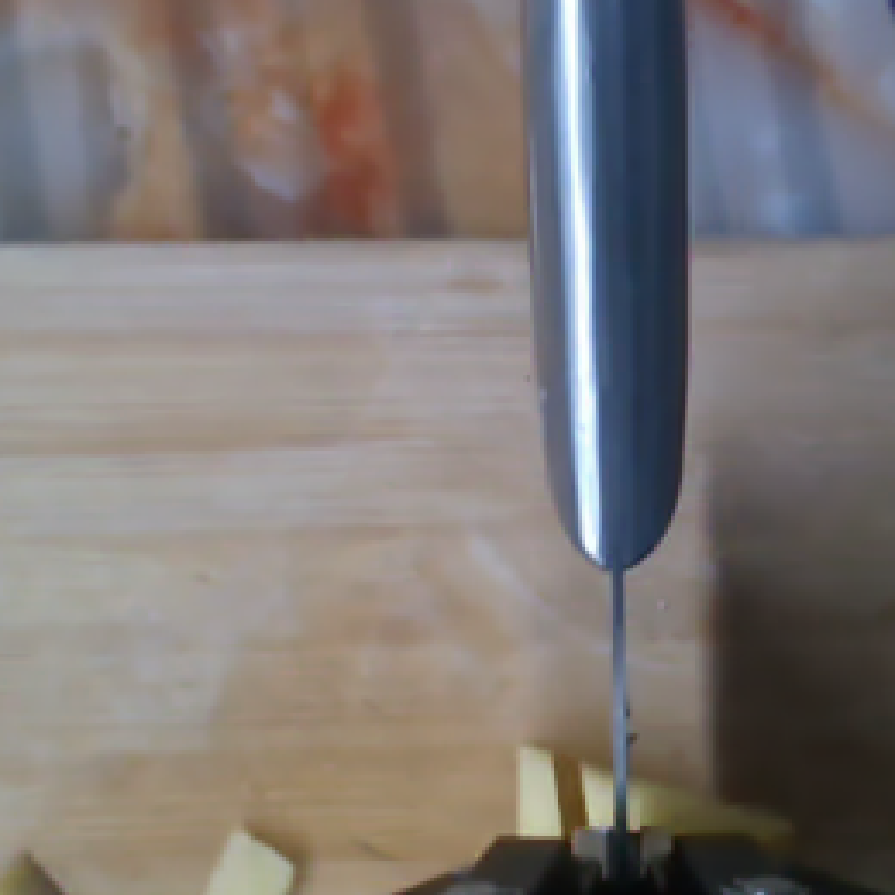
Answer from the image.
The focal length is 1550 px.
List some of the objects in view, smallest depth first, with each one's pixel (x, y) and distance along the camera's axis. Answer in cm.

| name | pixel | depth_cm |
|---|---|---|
| yellow potato piece | [552, 800] | 29.4 |
| yellow potato piece | [676, 810] | 29.4 |

